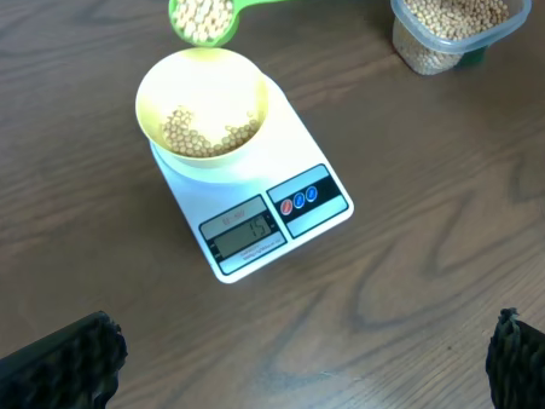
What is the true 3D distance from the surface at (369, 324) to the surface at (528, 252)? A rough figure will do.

They're about 8 inches apart.

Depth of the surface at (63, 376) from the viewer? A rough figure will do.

Estimated at 3 inches.

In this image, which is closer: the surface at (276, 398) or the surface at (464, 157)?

The surface at (276, 398) is closer.

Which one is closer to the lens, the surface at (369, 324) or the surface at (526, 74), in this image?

I'd say the surface at (369, 324).

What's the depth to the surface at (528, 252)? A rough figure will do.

About 15 inches.

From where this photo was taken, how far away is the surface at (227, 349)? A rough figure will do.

Looks like 14 inches.

